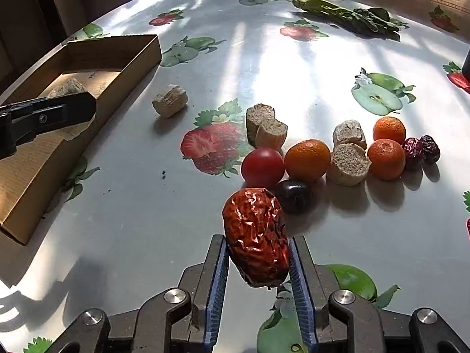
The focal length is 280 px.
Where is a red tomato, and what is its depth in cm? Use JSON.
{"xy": [263, 167], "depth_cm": 20.0}
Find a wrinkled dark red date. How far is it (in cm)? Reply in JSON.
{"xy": [253, 214], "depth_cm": 11.5}
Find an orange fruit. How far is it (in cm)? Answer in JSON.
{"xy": [308, 159], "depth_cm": 19.5}
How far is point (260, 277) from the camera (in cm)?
10.6
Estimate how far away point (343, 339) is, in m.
0.064
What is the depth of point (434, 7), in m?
0.461
